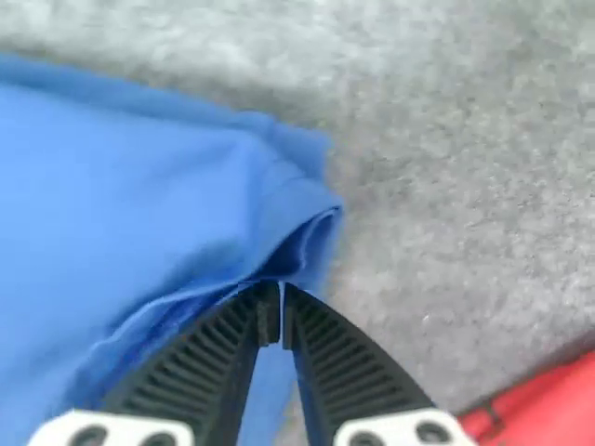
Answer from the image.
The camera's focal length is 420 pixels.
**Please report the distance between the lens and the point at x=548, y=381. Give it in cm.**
17.4 cm.

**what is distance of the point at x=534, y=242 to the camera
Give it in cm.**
16.3 cm.

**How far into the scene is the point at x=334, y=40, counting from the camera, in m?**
0.138 m.

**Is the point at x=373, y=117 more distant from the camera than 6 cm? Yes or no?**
Yes.

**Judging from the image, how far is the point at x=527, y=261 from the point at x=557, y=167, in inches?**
1.5 in.

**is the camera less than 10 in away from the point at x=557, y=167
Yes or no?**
Yes.

